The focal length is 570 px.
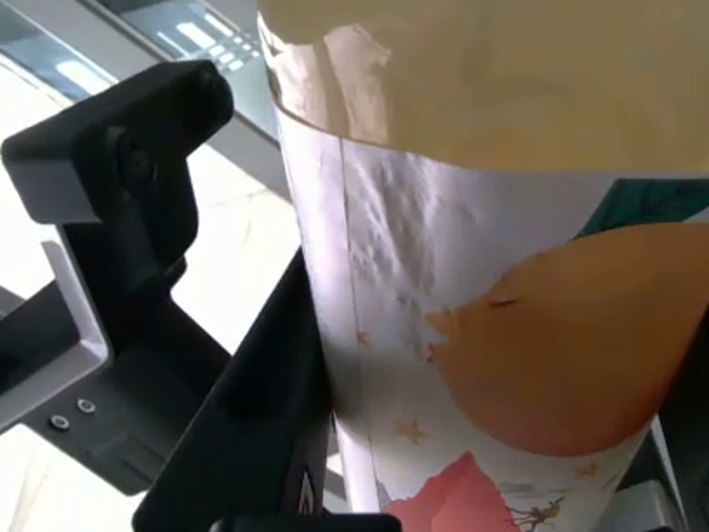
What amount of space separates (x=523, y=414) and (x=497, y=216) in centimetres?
3.4

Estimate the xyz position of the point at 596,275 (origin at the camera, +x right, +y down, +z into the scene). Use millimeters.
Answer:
(28, 1, 63)

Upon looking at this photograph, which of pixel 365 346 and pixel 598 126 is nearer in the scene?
pixel 598 126

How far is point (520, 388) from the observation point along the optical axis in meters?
0.07

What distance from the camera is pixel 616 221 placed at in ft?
0.19

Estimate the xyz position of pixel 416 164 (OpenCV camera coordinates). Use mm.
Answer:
(7, -11, 60)

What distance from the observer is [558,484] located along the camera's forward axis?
0.298 feet

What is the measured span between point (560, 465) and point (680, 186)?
0.166 feet

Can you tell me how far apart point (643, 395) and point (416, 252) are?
4.4 centimetres

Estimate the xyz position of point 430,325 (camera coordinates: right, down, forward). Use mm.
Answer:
(10, 8, 72)

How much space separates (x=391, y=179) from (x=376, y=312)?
2.0 centimetres

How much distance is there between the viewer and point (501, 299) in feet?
0.22

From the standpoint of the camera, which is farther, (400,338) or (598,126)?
(400,338)

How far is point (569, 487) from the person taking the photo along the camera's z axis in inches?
3.63

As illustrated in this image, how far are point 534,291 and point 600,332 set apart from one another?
1.2 centimetres

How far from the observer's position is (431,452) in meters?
0.09

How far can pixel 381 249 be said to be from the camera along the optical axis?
0.07 meters

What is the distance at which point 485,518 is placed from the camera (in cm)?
9.8

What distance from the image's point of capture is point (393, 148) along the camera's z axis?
0.200 ft

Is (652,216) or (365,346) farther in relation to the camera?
(365,346)

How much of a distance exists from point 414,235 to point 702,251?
0.04 meters
